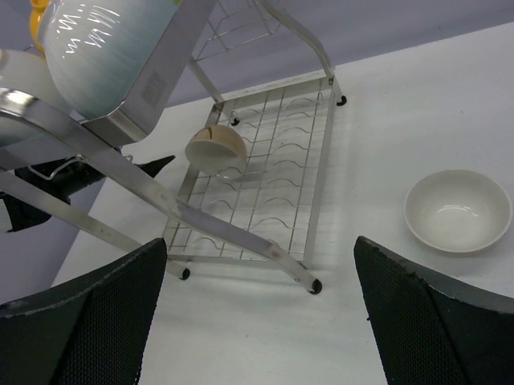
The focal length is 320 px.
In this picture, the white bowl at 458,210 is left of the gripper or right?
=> Right, I think.
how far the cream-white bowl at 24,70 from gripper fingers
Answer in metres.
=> About 0.32m straight-line.
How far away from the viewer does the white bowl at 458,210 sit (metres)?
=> I'd say 0.43m.
